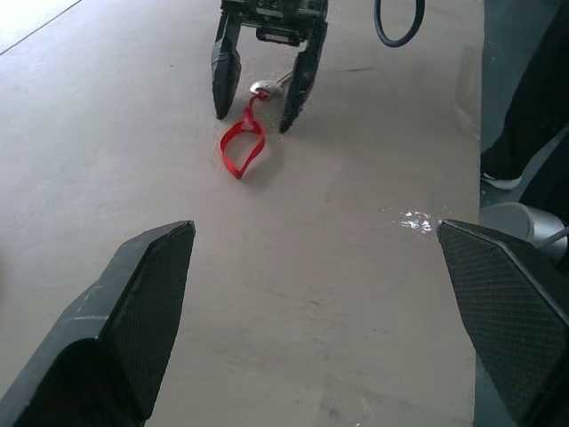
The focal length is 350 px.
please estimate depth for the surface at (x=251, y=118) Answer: 258mm.
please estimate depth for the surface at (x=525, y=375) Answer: 65mm.
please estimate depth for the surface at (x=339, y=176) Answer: 235mm.
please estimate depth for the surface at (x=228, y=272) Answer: 189mm.
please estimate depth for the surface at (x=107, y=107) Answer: 258mm.
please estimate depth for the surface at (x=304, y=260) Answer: 194mm.
